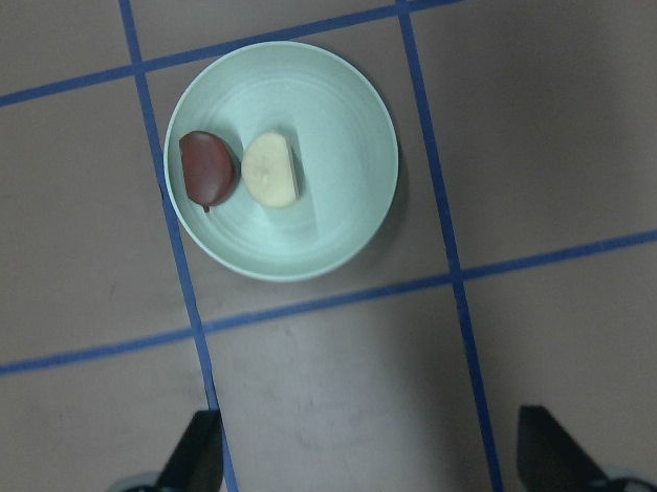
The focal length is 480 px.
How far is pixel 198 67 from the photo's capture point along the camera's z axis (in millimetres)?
432

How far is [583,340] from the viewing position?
0.434 m

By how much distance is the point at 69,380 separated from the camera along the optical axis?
0.455 m

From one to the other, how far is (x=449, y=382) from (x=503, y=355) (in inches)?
2.16

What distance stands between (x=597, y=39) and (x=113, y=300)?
19.33 inches

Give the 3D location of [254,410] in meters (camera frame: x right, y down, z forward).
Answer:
(-0.069, 0.153, 0.450)

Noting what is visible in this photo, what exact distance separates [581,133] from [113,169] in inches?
16.46

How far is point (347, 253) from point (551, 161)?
198 mm

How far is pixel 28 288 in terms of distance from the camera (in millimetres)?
451

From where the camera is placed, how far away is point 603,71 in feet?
1.373

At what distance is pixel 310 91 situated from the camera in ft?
1.396

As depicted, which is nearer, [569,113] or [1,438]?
[569,113]

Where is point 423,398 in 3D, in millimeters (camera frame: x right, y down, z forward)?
(87, 139, 443)

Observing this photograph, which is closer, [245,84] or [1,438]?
[245,84]

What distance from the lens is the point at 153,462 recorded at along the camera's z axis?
45.7 cm

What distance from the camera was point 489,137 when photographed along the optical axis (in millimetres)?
426

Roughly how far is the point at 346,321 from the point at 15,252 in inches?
12.33

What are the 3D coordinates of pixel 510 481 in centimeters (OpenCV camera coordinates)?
(16.7, 21.6, 44.5)

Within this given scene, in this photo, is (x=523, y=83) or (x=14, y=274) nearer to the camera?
(x=523, y=83)

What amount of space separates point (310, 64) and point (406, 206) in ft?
0.488

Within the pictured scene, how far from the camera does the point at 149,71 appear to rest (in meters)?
0.434
